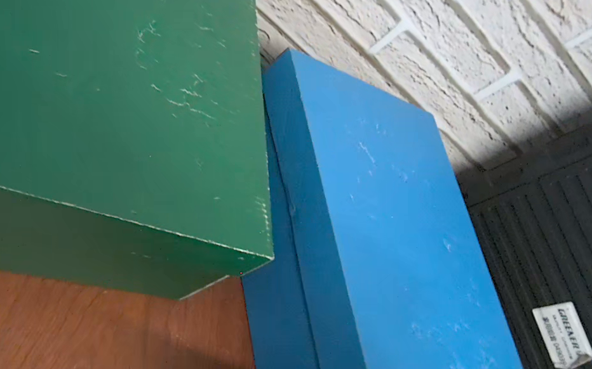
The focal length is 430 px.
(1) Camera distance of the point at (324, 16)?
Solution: 0.495 meters
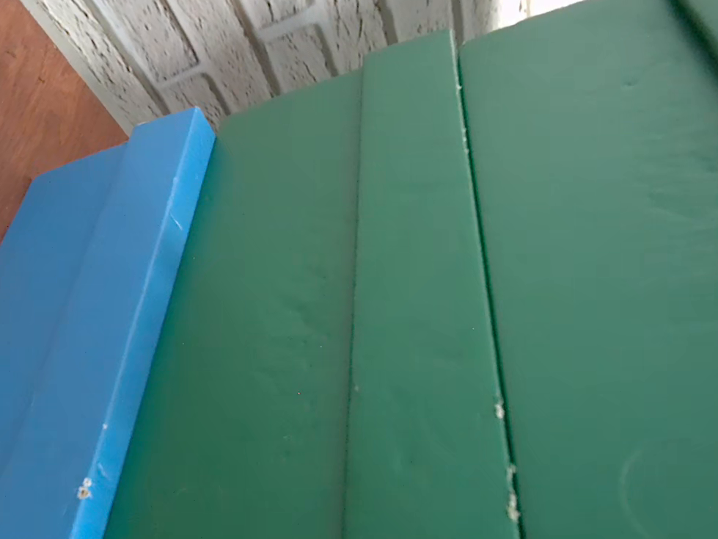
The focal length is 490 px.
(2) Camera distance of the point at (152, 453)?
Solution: 0.145 meters
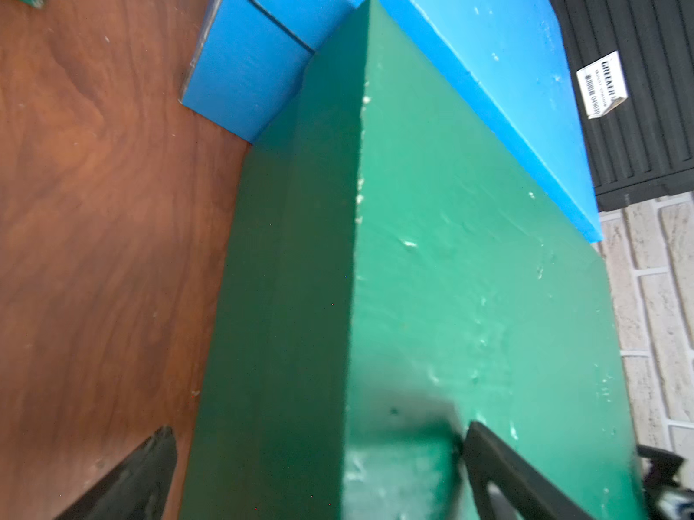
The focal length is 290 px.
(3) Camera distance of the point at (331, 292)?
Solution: 0.085 meters
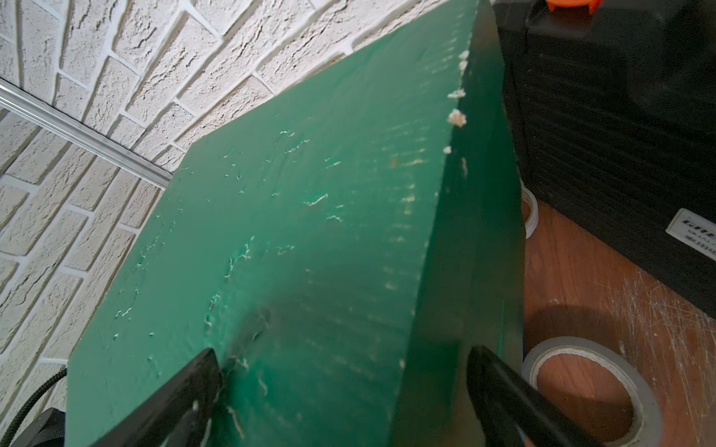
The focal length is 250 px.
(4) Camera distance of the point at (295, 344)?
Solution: 0.083 meters
